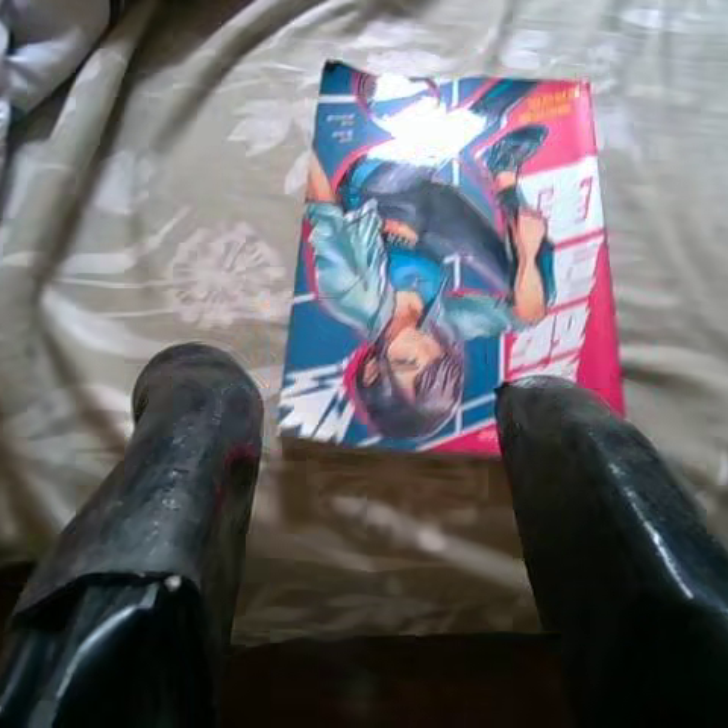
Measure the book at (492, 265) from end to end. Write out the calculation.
Real size ~ 13.1 cm
Edges: (299, 250), (609, 275)
Apparent size = sqrt((609 - 299)**2 + (275 - 250)**2) = 311 px
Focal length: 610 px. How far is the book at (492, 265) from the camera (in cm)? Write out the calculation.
Distance = focal length * real size / apparent size = 610 * 13.1 / 311 = 25.7 cm
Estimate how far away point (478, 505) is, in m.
0.238
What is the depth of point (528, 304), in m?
0.249
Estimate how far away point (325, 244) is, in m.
0.259
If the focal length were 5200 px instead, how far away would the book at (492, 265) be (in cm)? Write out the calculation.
Distance = focal length * real size / apparent size = 5200 * 13.1 / 311 = 219.0 cm
